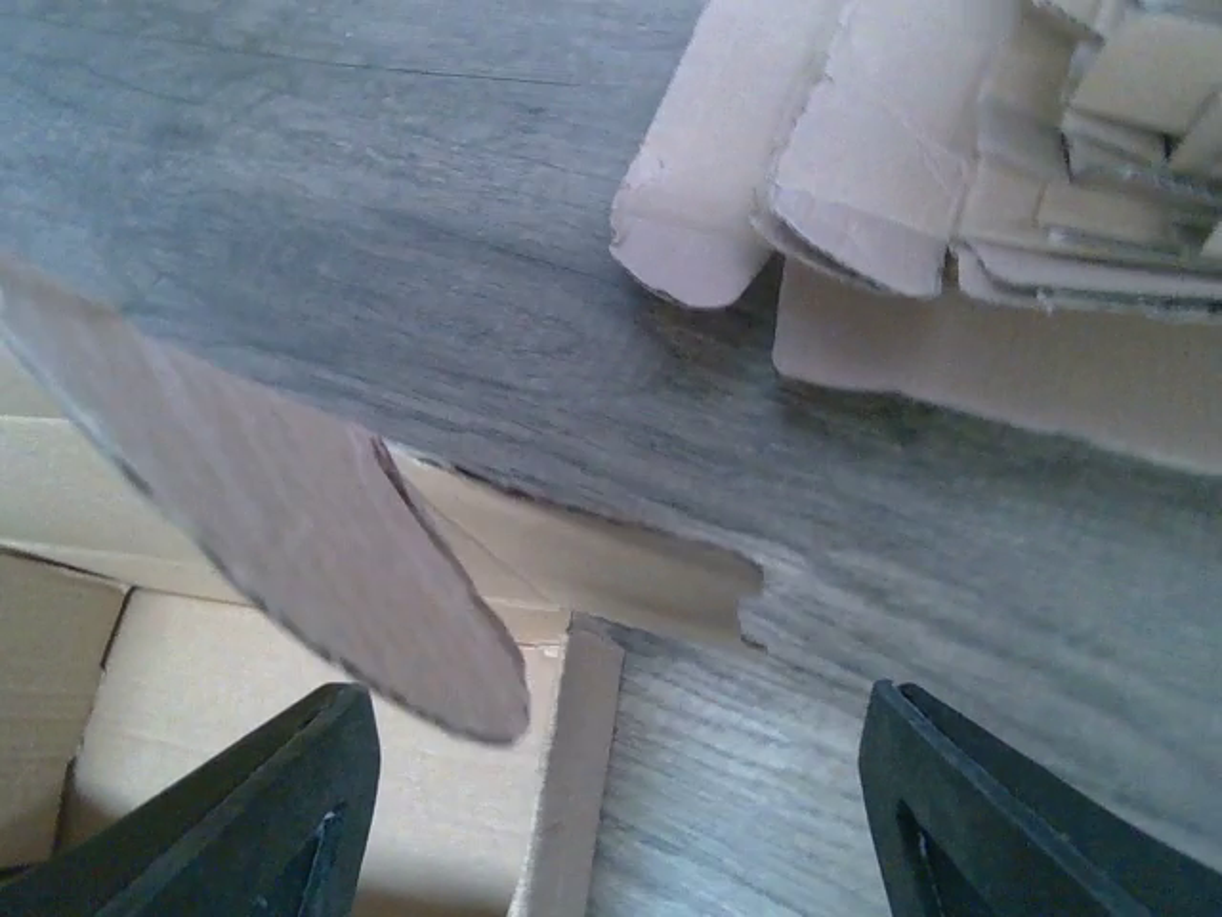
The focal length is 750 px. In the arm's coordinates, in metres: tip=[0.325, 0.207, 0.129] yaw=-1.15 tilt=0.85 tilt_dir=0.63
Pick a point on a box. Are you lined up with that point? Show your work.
Box: pixel (138, 663)
Where the gripper would land if lowered vertically: (714, 748)
Gap right in the picture ≈ -0.191 m
Gap up in the picture ≈ 0.024 m
Picture right, in the arm's axes = (cos(yaw), sin(yaw)) = (cos(-1.15), sin(-1.15)) = (0.408, -0.913)
Picture up, in the arm's axes = (-sin(yaw), cos(yaw)) = (0.913, 0.408)
Move = gap right · picture right + gap up · picture up = -0.191 · (0.408, -0.913) + 0.024 · (0.913, 0.408) = (-0.056, 0.184) m
Target = tip + move = (0.325, 0.207) + (-0.056, 0.184) = (0.269, 0.391) m
Length of the move = √((-0.056)² + 0.184²) = 0.192 m
Lined up (within 0.02 m)? 0.192 ≥ 0.02, so no
